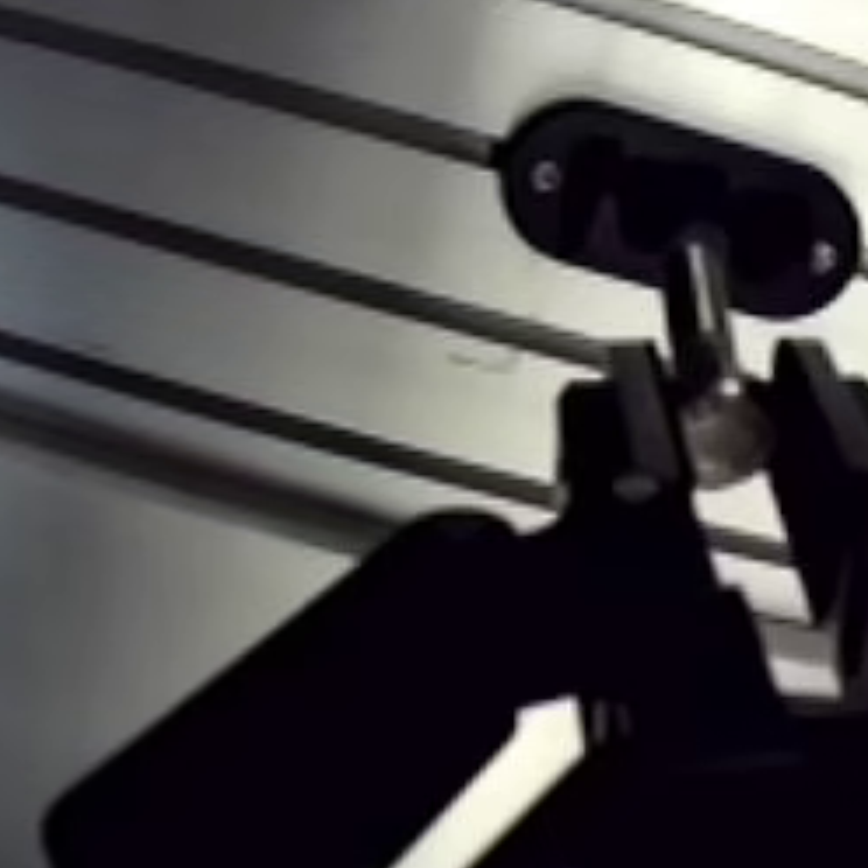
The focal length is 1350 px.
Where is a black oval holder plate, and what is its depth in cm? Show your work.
Location: (621, 183)
Opposite edges: (495, 154), (856, 265)
Apparent size = √((856 − 495)² + (265 − 154)²) = 378 px
Real size ≈ 10.6 cm
Depth = focal length × real size ÷ apparent size = 1350 × 10.6 ÷ 378 = 37.9 cm
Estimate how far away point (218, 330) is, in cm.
39.5
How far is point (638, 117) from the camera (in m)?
0.37
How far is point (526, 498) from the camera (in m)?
0.41
